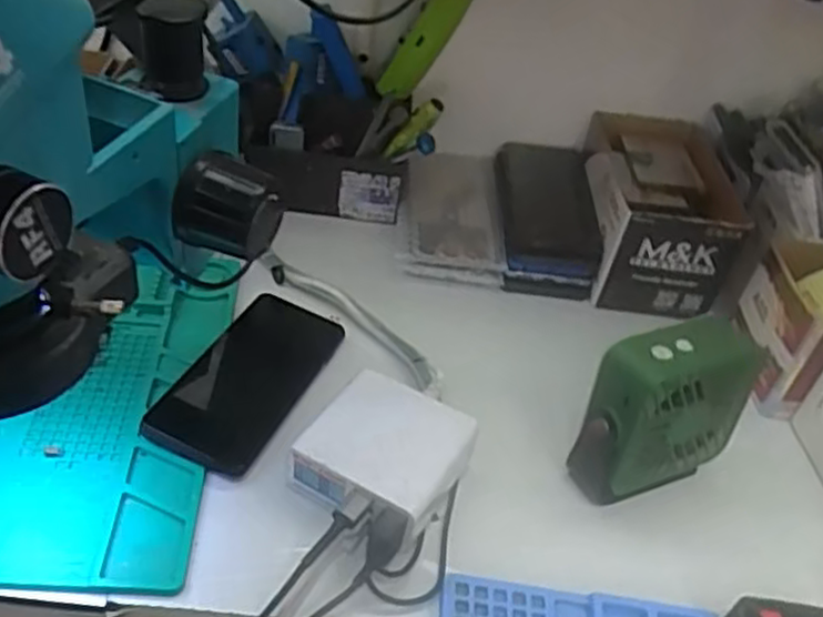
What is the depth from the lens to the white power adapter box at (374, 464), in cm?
47.3
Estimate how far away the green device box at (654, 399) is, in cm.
48.1
